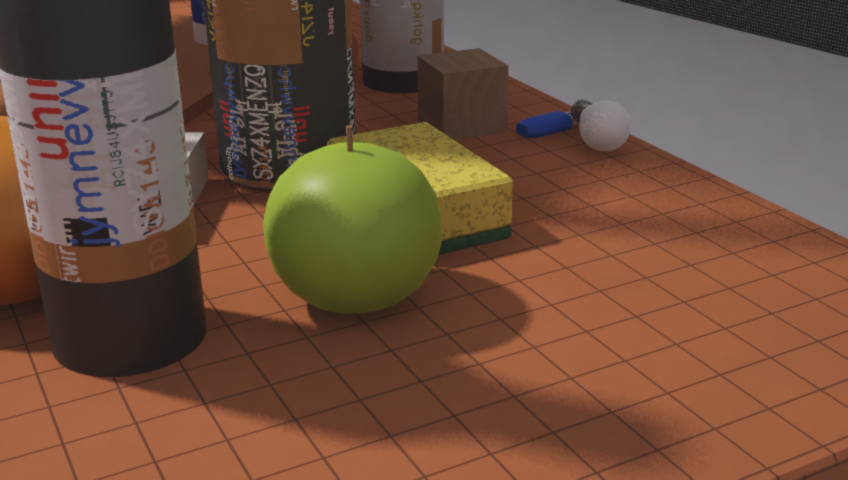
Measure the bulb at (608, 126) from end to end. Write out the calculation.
Physical span ≈ 2.8 cm
Edges: (579, 124), (630, 128)
Span in pixels = √((630 - 579)² + (128 - 124)²) = 51 px
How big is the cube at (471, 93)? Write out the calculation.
Physical span ≈ 5.5 cm
Edges: (418, 94), (507, 93)
Span in pixels = √((507 - 418)² + (94 - 93)²) = 89 px
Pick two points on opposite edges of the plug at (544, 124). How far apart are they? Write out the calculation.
Physical span ≈ 3.6 cm
Edges: (516, 131), (572, 118)
Span in pixels = √((572 - 516)² + (131 - 118)²) = 57 px
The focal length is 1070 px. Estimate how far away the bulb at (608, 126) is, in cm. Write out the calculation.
Distance from the camera = focal length · physical span / span in pixels = 1070 · 2.8 / 51 = 58.7 cm
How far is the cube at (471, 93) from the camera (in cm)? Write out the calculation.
Distance from the camera = focal length · physical span / span in pixels = 1070 · 5.5 / 89 = 66.1 cm
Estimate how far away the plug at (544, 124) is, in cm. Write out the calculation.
Distance from the camera = focal length · physical span / span in pixels = 1070 · 3.6 / 57 = 67.6 cm
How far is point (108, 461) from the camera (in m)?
0.353
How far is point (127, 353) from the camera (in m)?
0.396
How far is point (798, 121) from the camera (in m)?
2.999
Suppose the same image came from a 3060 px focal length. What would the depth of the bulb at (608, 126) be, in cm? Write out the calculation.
Distance from the camera = focal length · physical span / span in pixels = 3060 · 2.8 / 51 = 168.0 cm
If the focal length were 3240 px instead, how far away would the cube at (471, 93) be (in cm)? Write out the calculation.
Distance from the camera = focal length · physical span / span in pixels = 3240 · 5.5 / 89 = 200.2 cm
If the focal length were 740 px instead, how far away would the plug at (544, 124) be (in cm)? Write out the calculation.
Distance from the camera = focal length · physical span / span in pixels = 740 · 3.6 / 57 = 46.7 cm
